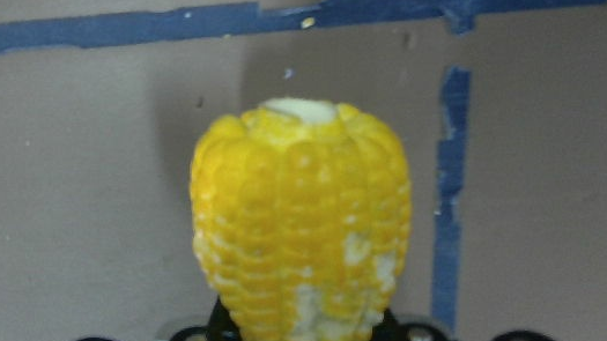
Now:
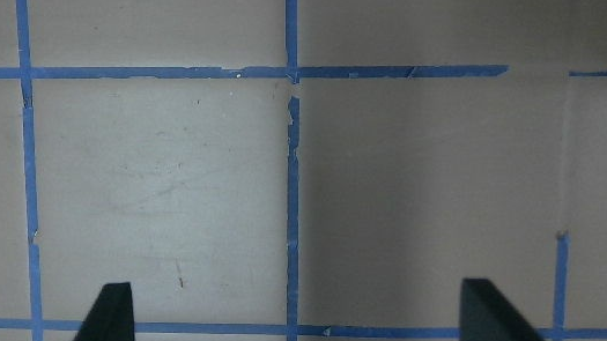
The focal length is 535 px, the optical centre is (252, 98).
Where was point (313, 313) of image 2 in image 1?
out of view
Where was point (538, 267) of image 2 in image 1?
out of view
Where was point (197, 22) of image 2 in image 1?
out of view
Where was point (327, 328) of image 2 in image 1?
out of view
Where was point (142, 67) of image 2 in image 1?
[19, 27]
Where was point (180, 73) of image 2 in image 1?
[126, 34]
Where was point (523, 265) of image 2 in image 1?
out of view
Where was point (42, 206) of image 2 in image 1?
out of view
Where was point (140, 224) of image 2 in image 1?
out of view
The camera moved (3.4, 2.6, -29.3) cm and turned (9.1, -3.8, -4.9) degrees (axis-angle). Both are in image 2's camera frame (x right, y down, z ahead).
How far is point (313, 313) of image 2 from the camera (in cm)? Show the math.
Match in image 1: out of view, so can't triangulate
Depth: about 49.1 cm
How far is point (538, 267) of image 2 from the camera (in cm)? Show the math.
Match in image 1: out of view, so can't triangulate
Depth: about 47.7 cm
